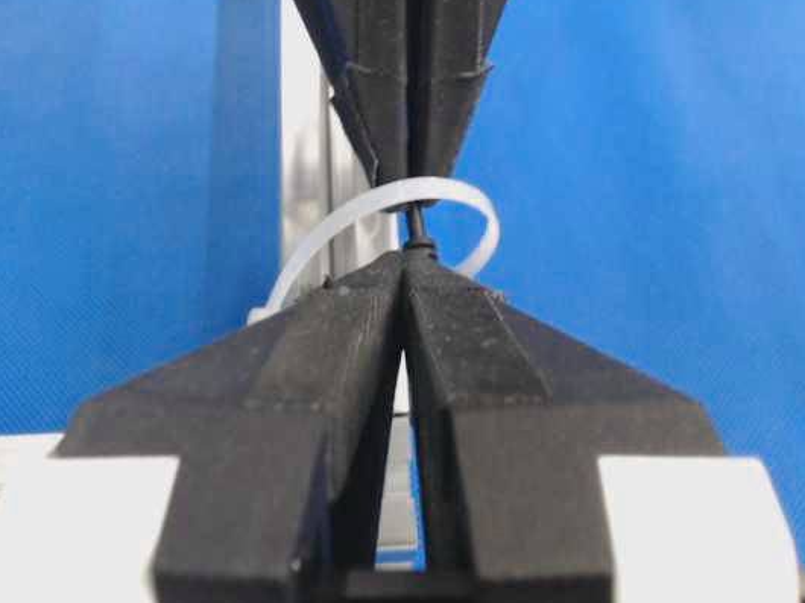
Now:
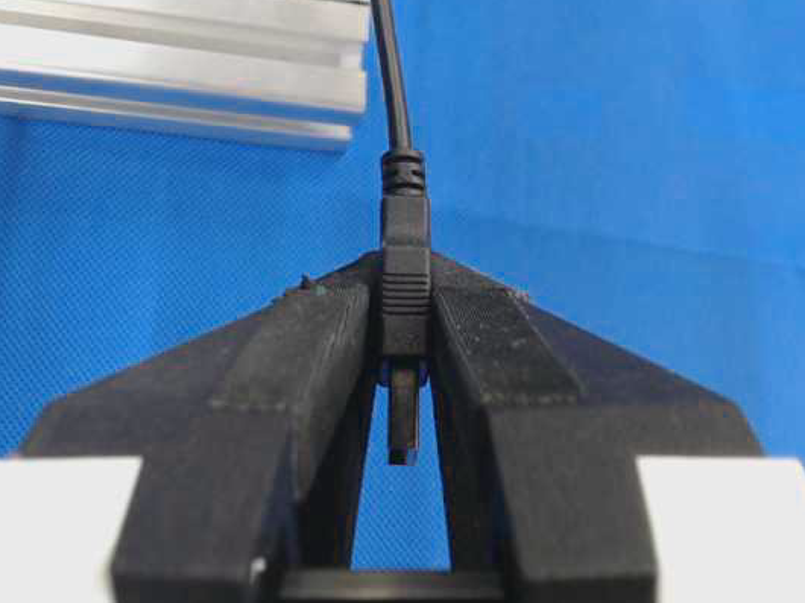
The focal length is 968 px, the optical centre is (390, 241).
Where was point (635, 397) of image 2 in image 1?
on the gripper
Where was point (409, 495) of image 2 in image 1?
out of view
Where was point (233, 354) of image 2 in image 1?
on the gripper
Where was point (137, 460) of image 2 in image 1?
on the gripper
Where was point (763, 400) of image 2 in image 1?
out of view
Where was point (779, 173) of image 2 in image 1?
out of view
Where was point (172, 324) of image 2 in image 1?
out of view
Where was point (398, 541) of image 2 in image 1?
out of view
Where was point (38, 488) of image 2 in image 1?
on the gripper
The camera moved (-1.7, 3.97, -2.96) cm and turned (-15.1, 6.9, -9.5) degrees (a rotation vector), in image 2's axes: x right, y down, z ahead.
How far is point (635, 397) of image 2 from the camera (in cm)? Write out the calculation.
Match in image 1: it moves with the camera, so can't triangulate
Depth by eye ≈ 7.8 cm
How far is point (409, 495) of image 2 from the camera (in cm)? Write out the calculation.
Match in image 1: out of view, so can't triangulate
Depth by eye ≈ 23.7 cm
